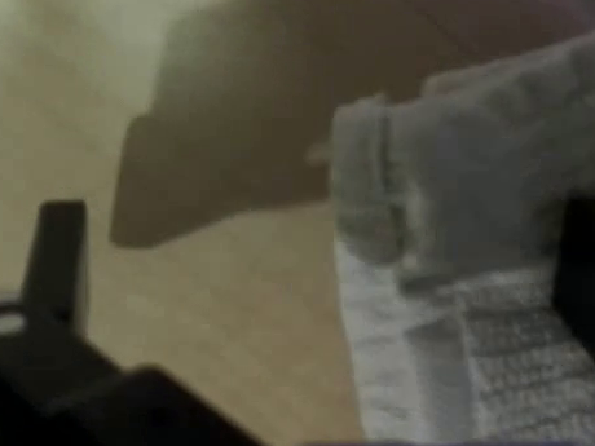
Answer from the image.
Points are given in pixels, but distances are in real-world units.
1. How distant is the spot at 117,198 from the spot at 300,38?
1.8 in
2. How distant is the spot at 303,239 from the spot at 537,195?
1.7 in
3. How distant is the spot at 455,203 from the spot at 523,66?
1.0 in
4. Quick one: depth of the spot at 537,195?
6.5 in
5. Give me the depth of the spot at 117,198.
6.9 in
6. How far off is the spot at 523,66 from whoever took this picture?
6.4 in
7. distance from camera to the spot at 300,38?
6.9 in
8. What distance is the spot at 303,239 from the camera at?
7.1 in
